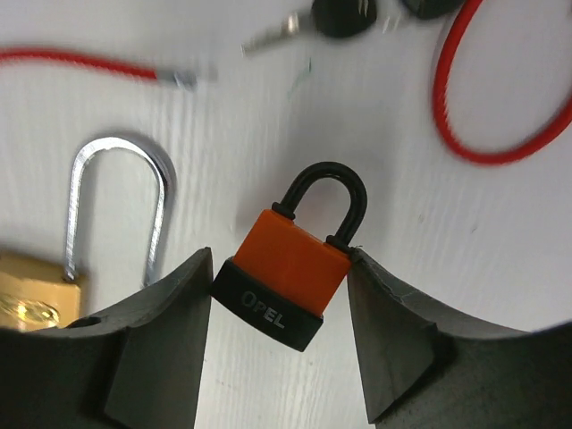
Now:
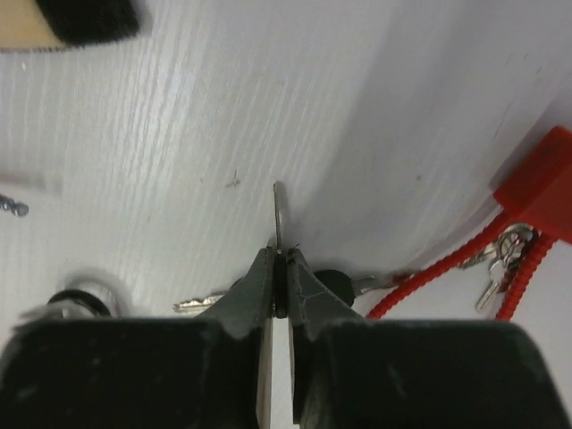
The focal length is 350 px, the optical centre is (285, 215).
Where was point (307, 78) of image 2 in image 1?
out of view
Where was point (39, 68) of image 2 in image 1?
out of view
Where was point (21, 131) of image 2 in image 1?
out of view
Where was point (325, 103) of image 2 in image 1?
out of view
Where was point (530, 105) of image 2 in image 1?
out of view
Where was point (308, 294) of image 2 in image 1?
on the gripper
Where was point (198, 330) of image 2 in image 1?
on the gripper
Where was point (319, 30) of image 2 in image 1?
out of view
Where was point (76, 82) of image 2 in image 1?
out of view
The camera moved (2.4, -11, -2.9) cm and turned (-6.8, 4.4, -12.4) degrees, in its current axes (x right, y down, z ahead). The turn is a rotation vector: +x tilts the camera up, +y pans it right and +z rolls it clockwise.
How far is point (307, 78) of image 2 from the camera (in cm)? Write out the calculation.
In image 1: out of view, so can't triangulate
Depth ~ 12.0 cm
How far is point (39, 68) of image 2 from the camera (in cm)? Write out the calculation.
In image 1: out of view, so can't triangulate
Depth ~ 12.4 cm
